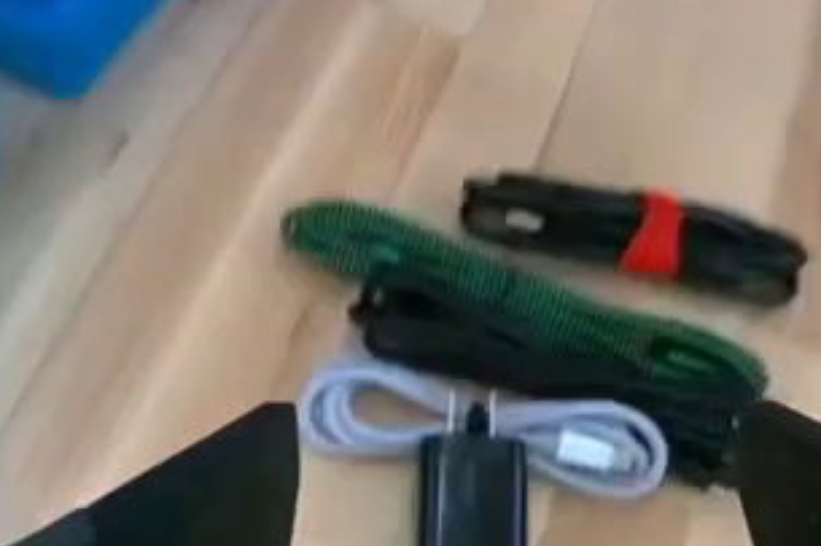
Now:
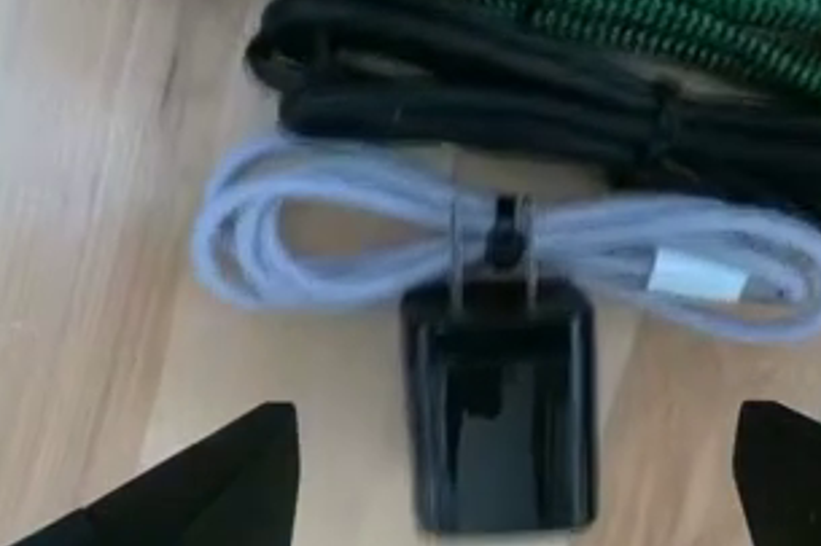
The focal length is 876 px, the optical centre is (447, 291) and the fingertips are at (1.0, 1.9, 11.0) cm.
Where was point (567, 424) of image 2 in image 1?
[512, 513]
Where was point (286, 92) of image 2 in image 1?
[367, 328]
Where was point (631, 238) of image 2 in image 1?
[547, 420]
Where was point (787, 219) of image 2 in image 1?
[634, 410]
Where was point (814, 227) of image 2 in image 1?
[648, 418]
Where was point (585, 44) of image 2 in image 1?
[524, 329]
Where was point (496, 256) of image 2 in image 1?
[472, 426]
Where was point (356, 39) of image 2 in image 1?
[407, 305]
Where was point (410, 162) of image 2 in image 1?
[429, 377]
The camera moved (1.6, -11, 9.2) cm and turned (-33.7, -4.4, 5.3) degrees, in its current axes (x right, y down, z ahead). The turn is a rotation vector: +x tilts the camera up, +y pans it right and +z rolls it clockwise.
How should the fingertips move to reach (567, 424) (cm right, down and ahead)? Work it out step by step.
Match in image 1: (512, 513)
Lens distortion: small
Without the rotation = (512, 513) rotated by (33.7, 4.4, -5.3) degrees = (581, -30)
Parallax in y = -30 - 424 = -454 px
Pixels from centre = -30 - 291 = -321 px
Depth = (focal length * move down - pixels from centre * move ahead) / parallax = (876 * (-11) - (-321) * 9.2) / (-454) = (-9636 - (-2953.2)) / (-454) = -6682.8 / (-454) = 14.7 cm
Right of the camera = (x - centre x) * depth / focal length = (567 - 447) * 14.7 / 876 = 2.0 cm
Down from the camera = (y - centre y) * depth / focal length = (424 - 291) * 14.7 / 876 = 2.2 cm
Offset = (right, down, depth) - fingertips = (2.0, 2.2, 14.7) - (1.0, 1.9, 11.0) = (1.0, 0.3, 3.7) cm
Would closing now pinch that exact spot? no
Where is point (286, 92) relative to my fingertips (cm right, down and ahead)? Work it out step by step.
Match in image 1: (367, 328)
Lens distortion: small
Without the rotation = (367, 328) rotated by (33.7, 4.4, -5.3) degrees = (406, -234)
Parallax in y = -234 - 92 = -326 px
Pixels from centre = -234 - 291 = -525 px
Depth = (focal length * move down - pixels from centre * move ahead) / parallax = (876 * (-11) - (-525) * 9.2) / (-326) = (-9636 - (-4830)) / (-326) = -4806 / (-326) = 14.7 cm
Right of the camera = (x - centre x) * depth / focal length = (286 - 447) * 14.7 / 876 = -2.7 cm
Down from the camera = (y - centre y) * depth / focal length = (92 - 291) * 14.7 / 876 = -3.3 cm
Offset = (right, down, depth) - fingertips = (-2.7, -3.3, 14.7) - (1.0, 1.9, 11.0) = (-3.7, -5.2, 3.7) cm
Would closing now pinch that exact spot? no
